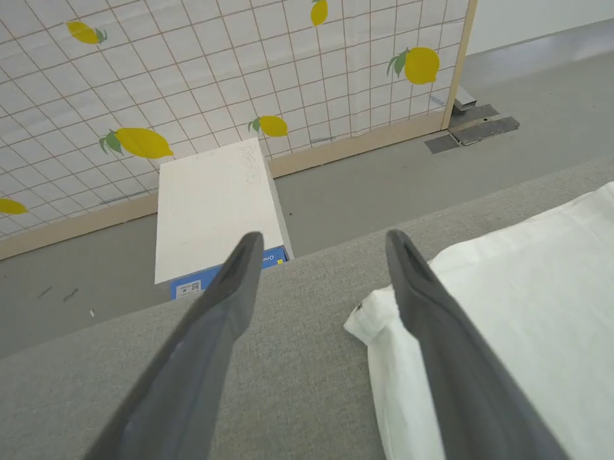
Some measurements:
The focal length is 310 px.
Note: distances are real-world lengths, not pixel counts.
For the log: distance between the spot at (x=87, y=247) and the spot at (x=485, y=130)?
Answer:
106.6 centimetres
I'm checking: the spot at (x=87, y=247) further than 140 centimetres from the camera? (yes/no)
Answer:
No
Does the spot at (x=563, y=297) sit beyond the 32 centimetres mark from the camera? (yes/no)
Answer:
No
What is the depth value of the spot at (x=379, y=368)?
Answer:
20.3 centimetres
What depth would a depth sensor at the camera report for the spot at (x=27, y=32)?
Answer:
43.7 centimetres
Which object lies further away from the lens, the spot at (x=206, y=88) or the spot at (x=485, y=130)?
Answer:
The spot at (x=485, y=130)
What's the z-distance of the spot at (x=510, y=76) from the camera?
Answer:
90.3 centimetres
